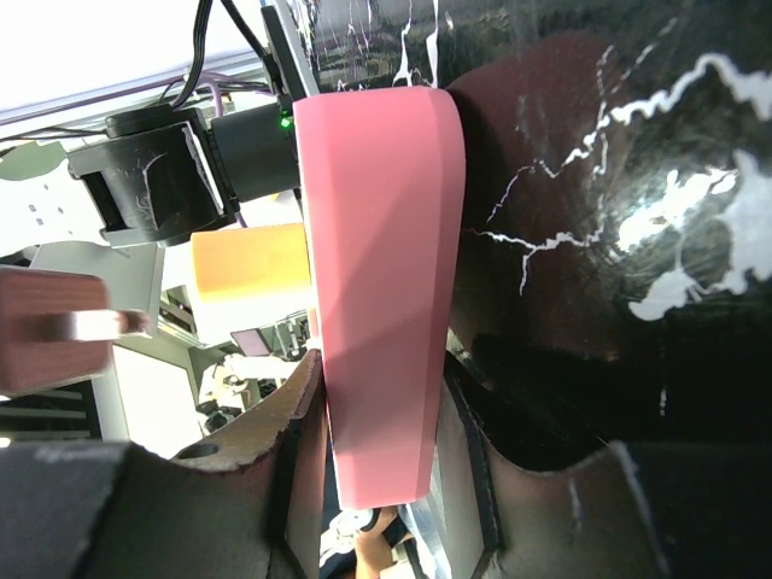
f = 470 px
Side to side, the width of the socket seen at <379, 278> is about 2.8 cm.
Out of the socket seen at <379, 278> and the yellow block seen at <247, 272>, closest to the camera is the socket.
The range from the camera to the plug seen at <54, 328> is 11.1 cm.
